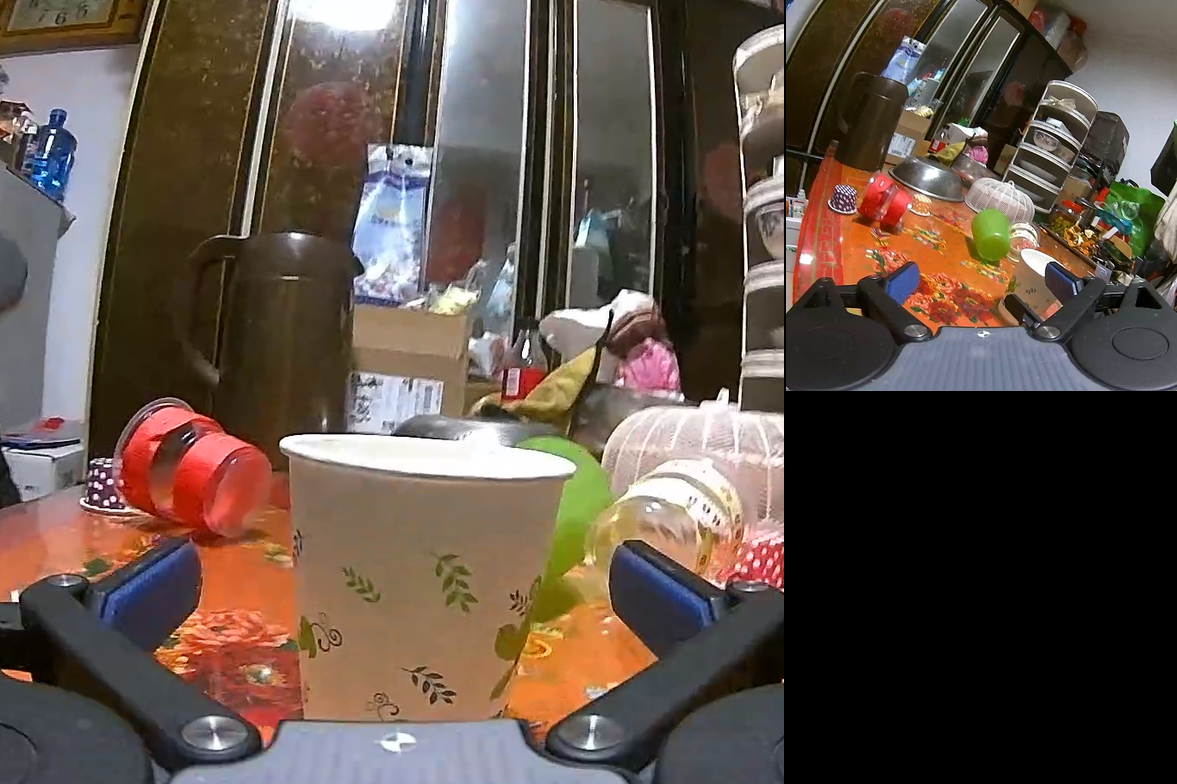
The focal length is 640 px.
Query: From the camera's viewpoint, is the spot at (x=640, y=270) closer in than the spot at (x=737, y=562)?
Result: No.
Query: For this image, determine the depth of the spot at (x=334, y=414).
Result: 27.3 inches.
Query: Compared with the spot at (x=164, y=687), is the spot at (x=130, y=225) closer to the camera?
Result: No.
